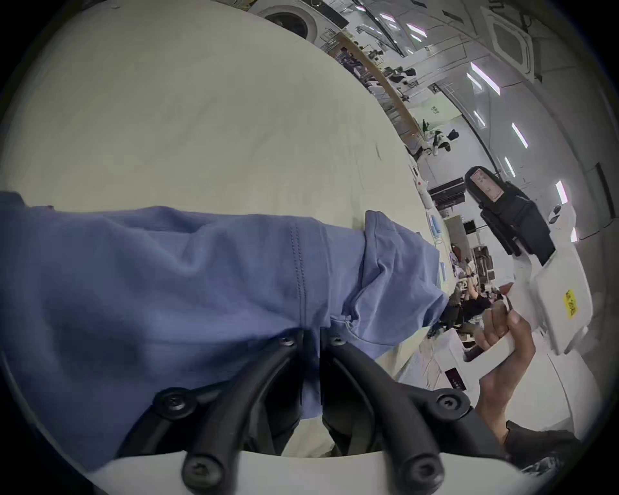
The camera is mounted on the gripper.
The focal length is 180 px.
Say how far the surface at (x=460, y=233) is from the surface at (x=423, y=160). I need it in m. No need to be exact. Answer: 1.8 metres
What's the distance to the surface at (x=460, y=233) from the camera position (m)? No need to be exact. Answer: 2.7 metres
Find the depth of the surface at (x=400, y=98). I need it in m. No need to be exact. Answer: 1.2 metres
